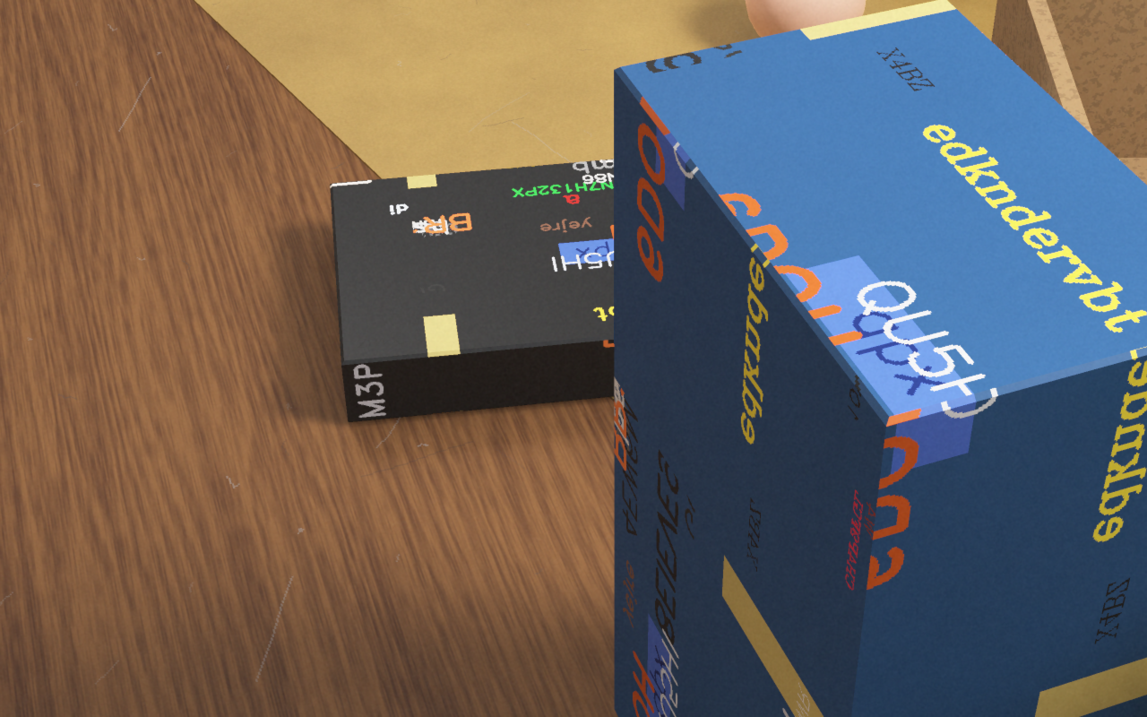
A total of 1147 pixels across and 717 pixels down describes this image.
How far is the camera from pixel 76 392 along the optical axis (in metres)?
0.517

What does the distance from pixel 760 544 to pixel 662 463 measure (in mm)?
43

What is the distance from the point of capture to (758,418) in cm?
29.8

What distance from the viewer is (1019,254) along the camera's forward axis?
0.921 ft

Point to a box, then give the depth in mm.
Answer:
[475,289], 514 mm

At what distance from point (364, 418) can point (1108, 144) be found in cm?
24.7

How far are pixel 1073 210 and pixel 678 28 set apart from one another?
38.5 centimetres

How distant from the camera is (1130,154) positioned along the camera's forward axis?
0.590 meters

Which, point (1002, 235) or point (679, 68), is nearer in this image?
point (1002, 235)

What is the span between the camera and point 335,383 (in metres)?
0.519

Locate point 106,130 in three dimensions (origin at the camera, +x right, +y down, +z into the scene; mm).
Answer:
(-150, -73, 617)

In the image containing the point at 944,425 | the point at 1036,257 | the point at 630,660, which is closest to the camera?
the point at 944,425

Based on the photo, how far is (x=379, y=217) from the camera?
0.540 m

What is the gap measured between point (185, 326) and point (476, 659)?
0.151 m

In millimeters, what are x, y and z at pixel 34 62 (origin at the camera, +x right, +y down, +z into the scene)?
(-182, -100, 651)

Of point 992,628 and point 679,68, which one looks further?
point 679,68

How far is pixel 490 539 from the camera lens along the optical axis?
472 millimetres

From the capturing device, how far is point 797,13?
61.9 cm
